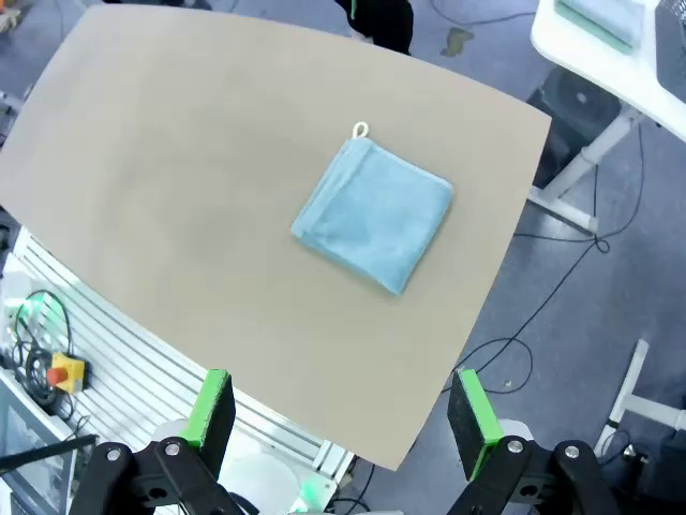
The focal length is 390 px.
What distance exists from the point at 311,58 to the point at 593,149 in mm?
793

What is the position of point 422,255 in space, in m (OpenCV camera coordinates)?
(0.109, -0.014, 0.537)

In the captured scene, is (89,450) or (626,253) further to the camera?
(626,253)

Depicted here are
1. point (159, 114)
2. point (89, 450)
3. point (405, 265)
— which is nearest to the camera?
point (405, 265)

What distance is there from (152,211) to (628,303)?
5.401 feet

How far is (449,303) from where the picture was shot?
524 millimetres

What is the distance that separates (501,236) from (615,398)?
1.26 meters

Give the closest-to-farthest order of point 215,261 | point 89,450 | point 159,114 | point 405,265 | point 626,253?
point 405,265 < point 215,261 < point 159,114 < point 89,450 < point 626,253

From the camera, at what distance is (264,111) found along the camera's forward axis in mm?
603

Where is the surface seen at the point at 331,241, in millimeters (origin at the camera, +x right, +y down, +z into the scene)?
(-18, -33, 533)

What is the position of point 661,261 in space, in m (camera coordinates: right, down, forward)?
(1.360, -0.019, 1.269)

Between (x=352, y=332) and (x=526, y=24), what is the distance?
180.3 cm

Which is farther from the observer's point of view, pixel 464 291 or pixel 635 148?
pixel 635 148

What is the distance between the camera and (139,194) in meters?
0.62

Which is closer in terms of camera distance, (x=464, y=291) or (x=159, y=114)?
(x=464, y=291)

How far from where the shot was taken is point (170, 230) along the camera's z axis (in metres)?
0.60

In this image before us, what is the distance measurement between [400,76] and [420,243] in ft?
0.94

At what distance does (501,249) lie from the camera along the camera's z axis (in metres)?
0.52

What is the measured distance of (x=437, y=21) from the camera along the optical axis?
1539 millimetres

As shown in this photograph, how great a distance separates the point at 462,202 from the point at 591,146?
2.137ft

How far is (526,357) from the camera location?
132.4cm

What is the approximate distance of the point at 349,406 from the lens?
1.714ft

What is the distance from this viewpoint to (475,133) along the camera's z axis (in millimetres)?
552
